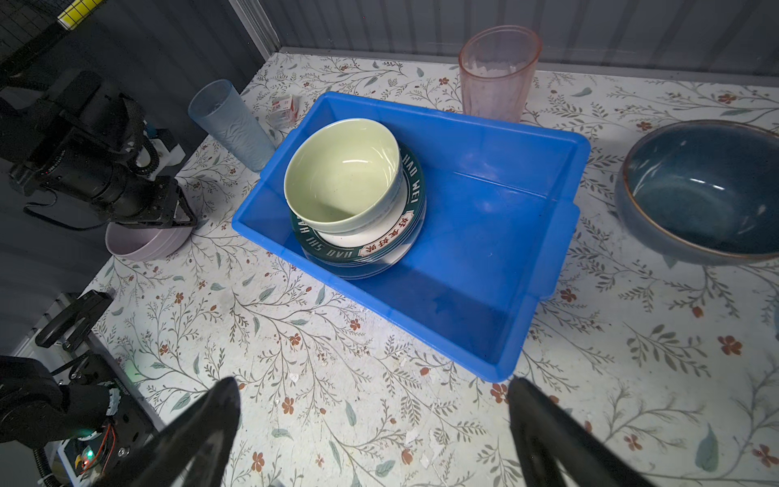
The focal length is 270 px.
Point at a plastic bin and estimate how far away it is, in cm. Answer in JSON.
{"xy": [461, 293], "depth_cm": 33.2}
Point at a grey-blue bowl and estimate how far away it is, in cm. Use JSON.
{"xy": [696, 191], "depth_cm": 30.2}
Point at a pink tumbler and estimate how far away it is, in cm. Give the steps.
Location: (488, 78)
Edge pixels: (458, 63), (532, 78)
Apparent size = sqrt((532 - 458)^2 + (78 - 63)^2) = 76 px
True size ≈ 8.1 cm
Distance from the camera = focal length * true size / apparent size = 270 * 8.1 / 76 = 28.8 cm
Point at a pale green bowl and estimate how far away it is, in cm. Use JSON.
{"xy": [342, 178], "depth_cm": 40.9}
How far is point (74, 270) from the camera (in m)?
0.57
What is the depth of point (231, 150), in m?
0.49
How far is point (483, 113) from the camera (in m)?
0.32
